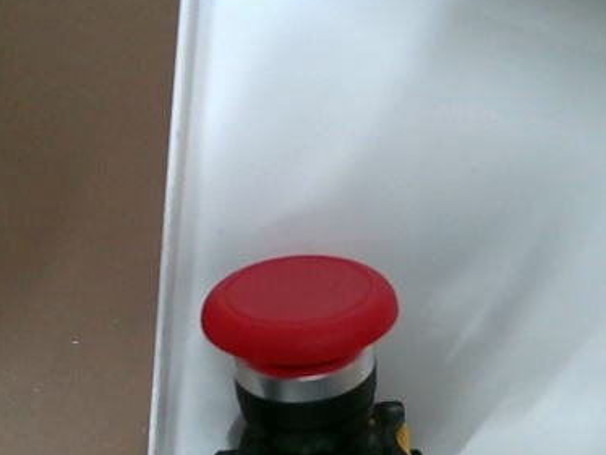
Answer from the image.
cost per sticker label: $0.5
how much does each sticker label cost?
$0.5
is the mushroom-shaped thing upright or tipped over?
it's upright
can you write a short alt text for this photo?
a red mushroom-shaped push button with a black base sits in front of a white surface with brown beside it.
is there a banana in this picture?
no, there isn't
Estimate the distance that separates the red cap at (x=302, y=314) and pixel (x=308, y=115). Measure in inches. Tell me briefly.
My estimate is 1.6 inches.
